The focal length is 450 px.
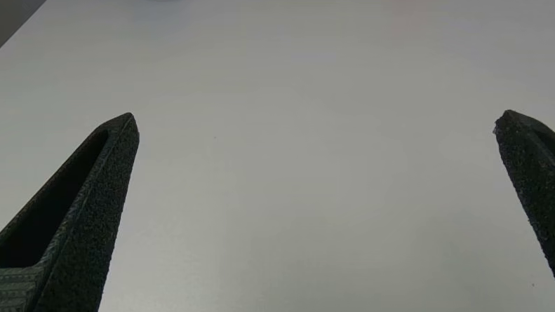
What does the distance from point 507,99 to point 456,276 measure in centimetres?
17.4

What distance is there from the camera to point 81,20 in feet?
1.539

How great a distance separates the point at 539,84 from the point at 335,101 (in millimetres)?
168

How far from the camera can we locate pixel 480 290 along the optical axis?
23.3 centimetres

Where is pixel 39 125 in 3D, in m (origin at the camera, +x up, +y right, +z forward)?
(0.023, -0.179, 0.343)

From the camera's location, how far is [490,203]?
0.895 ft

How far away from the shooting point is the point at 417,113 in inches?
13.28

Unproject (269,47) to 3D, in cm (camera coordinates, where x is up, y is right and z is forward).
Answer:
(10.1, -0.7, 41.7)

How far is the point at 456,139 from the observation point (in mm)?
315

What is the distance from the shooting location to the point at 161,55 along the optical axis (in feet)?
1.353

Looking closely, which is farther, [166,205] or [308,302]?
[166,205]

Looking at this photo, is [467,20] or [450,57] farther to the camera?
[467,20]

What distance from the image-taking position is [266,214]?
273 mm

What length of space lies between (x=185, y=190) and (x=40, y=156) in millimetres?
113

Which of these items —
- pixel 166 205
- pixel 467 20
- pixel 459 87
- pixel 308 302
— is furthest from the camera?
pixel 467 20

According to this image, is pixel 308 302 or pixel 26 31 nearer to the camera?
pixel 308 302

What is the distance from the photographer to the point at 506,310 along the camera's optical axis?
22.4 cm

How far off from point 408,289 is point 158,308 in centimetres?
12.8

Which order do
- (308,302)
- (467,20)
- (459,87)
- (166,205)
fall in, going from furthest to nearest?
(467,20) → (459,87) → (166,205) → (308,302)

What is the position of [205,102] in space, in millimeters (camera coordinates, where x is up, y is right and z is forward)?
(43, -56, 357)

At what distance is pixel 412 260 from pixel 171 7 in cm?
37.4

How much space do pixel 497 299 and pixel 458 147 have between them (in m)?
0.112

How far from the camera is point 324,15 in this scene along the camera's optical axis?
0.461 metres
